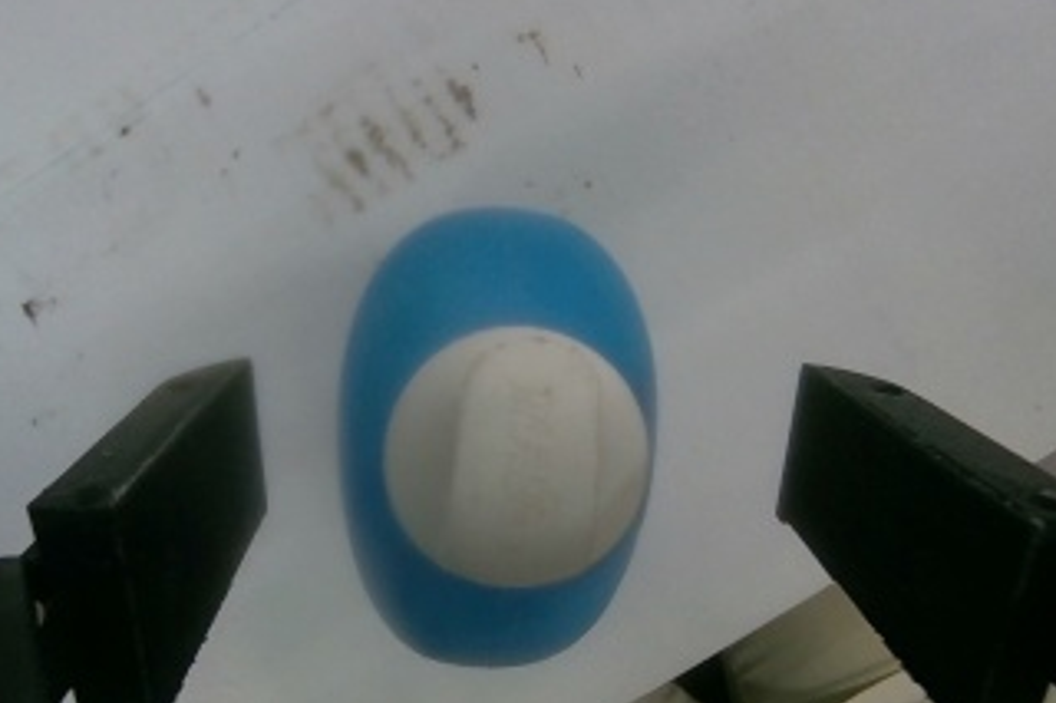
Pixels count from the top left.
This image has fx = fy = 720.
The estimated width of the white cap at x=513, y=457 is 3.2cm.
